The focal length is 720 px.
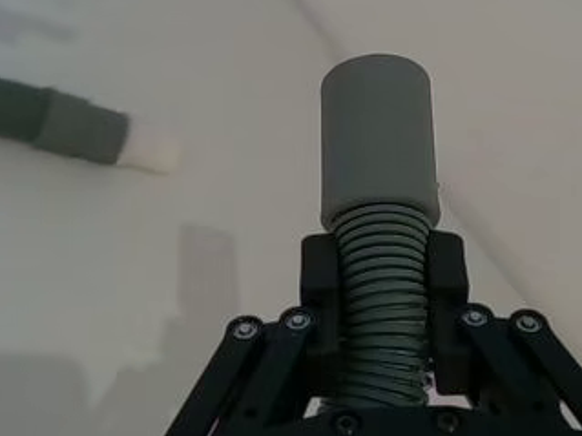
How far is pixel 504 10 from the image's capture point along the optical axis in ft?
1.576

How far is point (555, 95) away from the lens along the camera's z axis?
18.51 inches

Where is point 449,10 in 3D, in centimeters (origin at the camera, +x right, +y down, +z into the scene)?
(11.7, -15.4, 51.2)

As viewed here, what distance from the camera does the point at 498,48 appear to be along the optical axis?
49.0cm

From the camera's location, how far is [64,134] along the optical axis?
0.335 meters

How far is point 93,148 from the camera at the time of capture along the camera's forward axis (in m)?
0.342

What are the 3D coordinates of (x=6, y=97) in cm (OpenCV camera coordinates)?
(-12.3, -5.3, 31.9)

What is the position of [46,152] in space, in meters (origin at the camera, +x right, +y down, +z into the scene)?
(-0.109, -0.030, 0.330)

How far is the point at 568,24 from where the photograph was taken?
1.483ft

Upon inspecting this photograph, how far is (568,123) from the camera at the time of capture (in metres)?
0.469

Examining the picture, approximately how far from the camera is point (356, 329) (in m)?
0.158

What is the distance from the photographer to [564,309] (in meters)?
0.505
